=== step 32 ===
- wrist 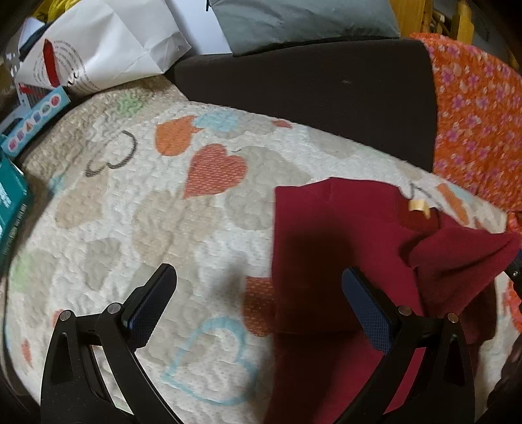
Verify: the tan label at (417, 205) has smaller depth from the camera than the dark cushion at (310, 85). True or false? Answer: true
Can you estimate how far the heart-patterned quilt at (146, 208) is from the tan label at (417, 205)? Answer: 38.7 centimeters
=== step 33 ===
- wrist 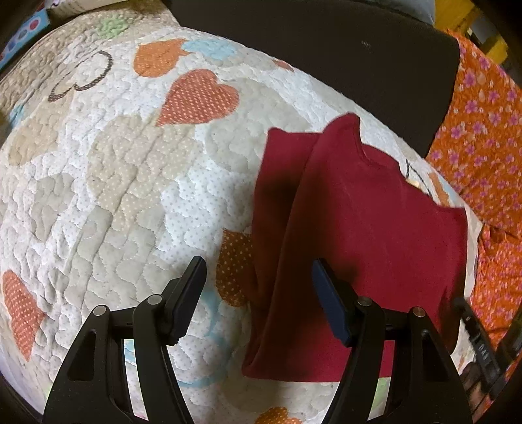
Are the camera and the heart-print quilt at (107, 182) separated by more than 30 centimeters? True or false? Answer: false
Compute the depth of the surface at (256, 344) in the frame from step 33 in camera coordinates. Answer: 13.9 centimeters
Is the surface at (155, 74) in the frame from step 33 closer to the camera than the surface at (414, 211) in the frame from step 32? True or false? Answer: true
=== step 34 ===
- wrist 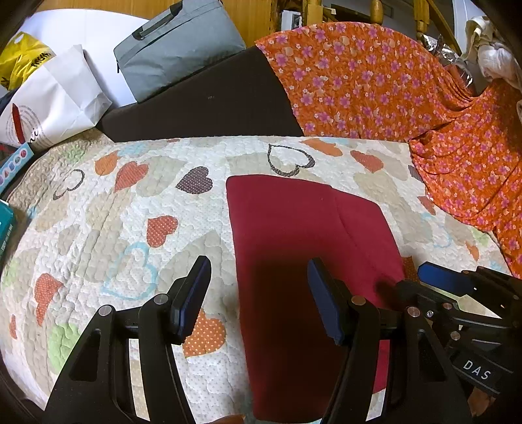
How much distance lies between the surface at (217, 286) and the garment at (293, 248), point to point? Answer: 10.7 centimeters
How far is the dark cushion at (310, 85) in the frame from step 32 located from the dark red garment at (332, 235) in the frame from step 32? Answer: 28.1 centimeters
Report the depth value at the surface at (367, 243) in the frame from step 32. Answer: 21.3 centimeters
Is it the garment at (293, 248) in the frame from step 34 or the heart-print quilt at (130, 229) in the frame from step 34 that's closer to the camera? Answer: the garment
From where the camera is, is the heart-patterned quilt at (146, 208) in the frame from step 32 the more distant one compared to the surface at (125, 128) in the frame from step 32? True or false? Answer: false
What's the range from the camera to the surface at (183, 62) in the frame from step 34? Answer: 39.3 centimeters
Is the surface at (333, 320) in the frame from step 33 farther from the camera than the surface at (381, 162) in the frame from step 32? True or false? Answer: false
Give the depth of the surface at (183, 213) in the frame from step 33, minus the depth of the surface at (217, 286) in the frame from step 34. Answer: -5.7 centimeters
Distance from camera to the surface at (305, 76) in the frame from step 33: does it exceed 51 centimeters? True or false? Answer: false
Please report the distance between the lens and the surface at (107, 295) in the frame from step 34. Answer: 18.7 centimeters
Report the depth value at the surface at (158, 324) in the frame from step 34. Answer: 6.0 centimeters
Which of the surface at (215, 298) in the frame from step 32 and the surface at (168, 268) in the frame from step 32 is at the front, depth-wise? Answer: the surface at (168, 268) in the frame from step 32
